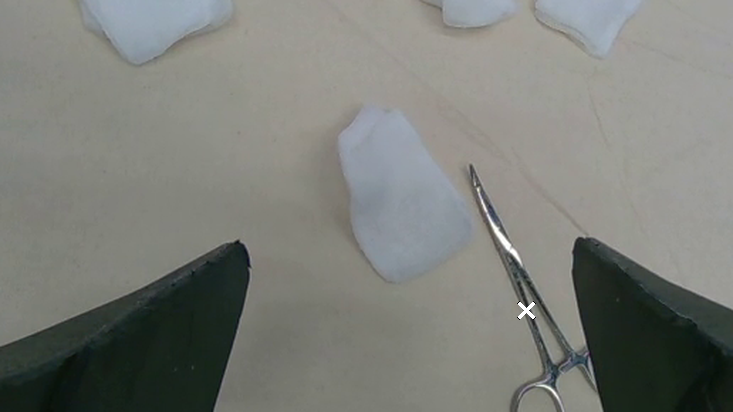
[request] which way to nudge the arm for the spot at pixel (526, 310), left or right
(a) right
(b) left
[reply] (a) right
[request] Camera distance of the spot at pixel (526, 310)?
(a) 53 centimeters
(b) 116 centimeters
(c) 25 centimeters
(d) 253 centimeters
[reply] (c) 25 centimeters
